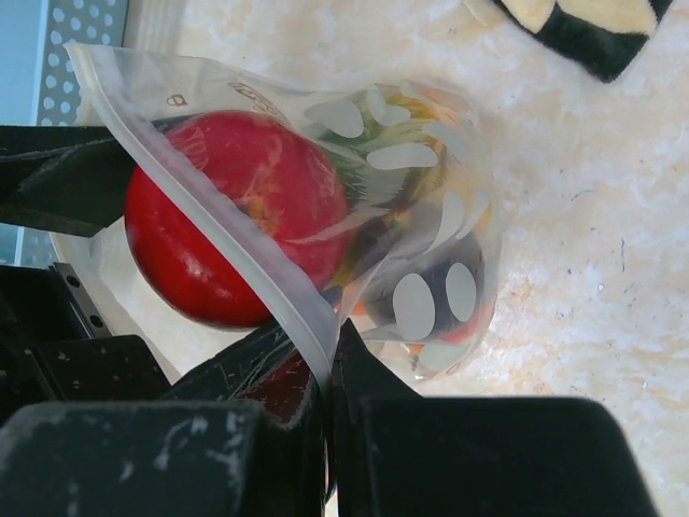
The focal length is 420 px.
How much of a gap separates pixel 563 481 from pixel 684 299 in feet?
1.202

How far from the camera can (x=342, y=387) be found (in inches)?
3.26

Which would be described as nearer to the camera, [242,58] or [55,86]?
[55,86]

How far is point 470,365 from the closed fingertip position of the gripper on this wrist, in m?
0.231

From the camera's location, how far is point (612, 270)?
1.035 ft

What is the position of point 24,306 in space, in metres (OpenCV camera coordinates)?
(-0.115, 0.016, 0.150)

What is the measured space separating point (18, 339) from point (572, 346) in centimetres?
34.6

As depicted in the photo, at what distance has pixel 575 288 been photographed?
12.67 inches

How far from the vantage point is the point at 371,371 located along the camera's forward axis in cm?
9.2

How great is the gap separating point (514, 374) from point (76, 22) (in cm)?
42.2

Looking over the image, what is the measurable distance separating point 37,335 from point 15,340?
11mm

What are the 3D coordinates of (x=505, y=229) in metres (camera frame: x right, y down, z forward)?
(0.124, -0.025, 0.324)

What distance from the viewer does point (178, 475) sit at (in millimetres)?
30

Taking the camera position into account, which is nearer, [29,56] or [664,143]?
[664,143]

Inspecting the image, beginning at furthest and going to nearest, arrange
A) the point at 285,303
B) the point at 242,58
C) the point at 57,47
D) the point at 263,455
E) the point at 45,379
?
the point at 242,58 → the point at 57,47 → the point at 45,379 → the point at 285,303 → the point at 263,455

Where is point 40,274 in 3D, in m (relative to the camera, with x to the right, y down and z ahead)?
(-0.120, 0.005, 0.164)

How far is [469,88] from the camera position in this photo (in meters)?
0.314

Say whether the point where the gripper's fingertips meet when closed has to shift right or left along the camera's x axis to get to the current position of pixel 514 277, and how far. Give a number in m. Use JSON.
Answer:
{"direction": "right", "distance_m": 0.136}

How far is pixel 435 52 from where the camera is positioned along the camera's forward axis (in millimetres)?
315

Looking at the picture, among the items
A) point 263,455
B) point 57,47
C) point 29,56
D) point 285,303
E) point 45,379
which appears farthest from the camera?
point 29,56

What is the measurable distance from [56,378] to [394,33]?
0.309 m

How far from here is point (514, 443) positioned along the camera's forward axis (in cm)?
3.2

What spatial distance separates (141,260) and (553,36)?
0.305 metres

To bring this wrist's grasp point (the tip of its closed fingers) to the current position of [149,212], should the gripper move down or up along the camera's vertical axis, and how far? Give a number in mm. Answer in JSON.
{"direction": "up", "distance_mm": 36}

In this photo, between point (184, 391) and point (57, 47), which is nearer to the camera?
point (184, 391)

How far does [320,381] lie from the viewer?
87 mm

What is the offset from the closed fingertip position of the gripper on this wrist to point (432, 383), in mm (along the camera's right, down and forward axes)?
(77, 81, 202)
